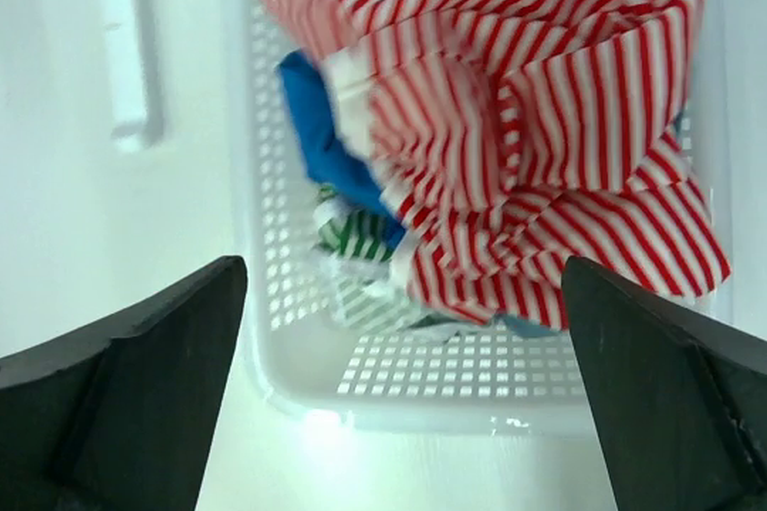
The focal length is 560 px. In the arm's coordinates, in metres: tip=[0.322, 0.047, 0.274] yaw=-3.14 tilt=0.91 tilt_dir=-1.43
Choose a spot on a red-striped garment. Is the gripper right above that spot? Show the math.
Red-striped garment: at (521, 26)
Spot straight below the gripper: (447, 243)
Error right in the image ≈ 0.035 m
Error up in the image ≈ 0.093 m
Image right, in the arm's axes = (cos(yaw), sin(yaw)) = (cos(-3.14), sin(-3.14)) = (-1.000, -0.002)
Image up, in the arm's axes = (-sin(yaw), cos(yaw)) = (0.002, -1.000)
Move = error right * image right + error up * image up = 0.035 * (-1.000, -0.002) + 0.093 * (0.002, -1.000) = (-0.035, -0.093) m
Target = tip + move = (0.322, 0.047) + (-0.035, -0.093) = (0.287, -0.046) m
Distance to move = sqrt((-0.035)^2 + (-0.093)^2) = 0.099 m
Lined up (within 0.02 m)? 0.099 >= 0.02, so no
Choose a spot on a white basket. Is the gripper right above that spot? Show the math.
White basket: at (493, 381)
Spot straight below the gripper: (447, 243)
Error right in the image ≈ 0.019 m
Error up in the image ≈ -0.085 m
Image right, in the arm's axes = (cos(yaw), sin(yaw)) = (cos(-3.14), sin(-3.14)) = (-1.000, -0.002)
Image up, in the arm's axes = (-sin(yaw), cos(yaw)) = (0.002, -1.000)
Move = error right * image right + error up * image up = 0.019 * (-1.000, -0.002) + (-0.085) * (0.002, -1.000) = (-0.019, 0.085) m
Target = tip + move = (0.322, 0.047) + (-0.019, 0.085) = (0.303, 0.132) m
Distance to move = sqrt((-0.019)^2 + 0.085^2) = 0.087 m
Lined up (within 0.02 m)? 0.087 >= 0.02, so no
